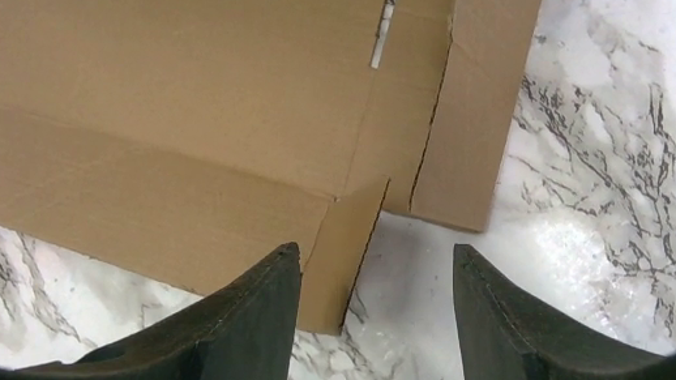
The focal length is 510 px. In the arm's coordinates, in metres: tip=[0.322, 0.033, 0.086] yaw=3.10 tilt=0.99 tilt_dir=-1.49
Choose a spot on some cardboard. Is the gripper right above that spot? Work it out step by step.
Cardboard: at (185, 114)
Spot straight below the gripper: (413, 253)
Gap right in the image ≈ -0.110 m
Gap up in the image ≈ 0.068 m
Image right, in the arm's axes = (cos(yaw), sin(yaw)) = (cos(3.10), sin(3.10)) = (-0.999, 0.042)
Image up, in the arm's axes = (-sin(yaw), cos(yaw)) = (-0.042, -0.999)
Move = gap right × image right + gap up × image up = -0.110 × (-0.999, 0.042) + 0.068 × (-0.042, -0.999) = (0.107, -0.073) m
Goal = tip + move = (0.322, 0.033) + (0.107, -0.073) = (0.429, -0.040) m
Distance to move = √(0.107² + (-0.073)²) = 0.130 m
Lined up (within 0.02 m)? 0.130 ≥ 0.02, so no
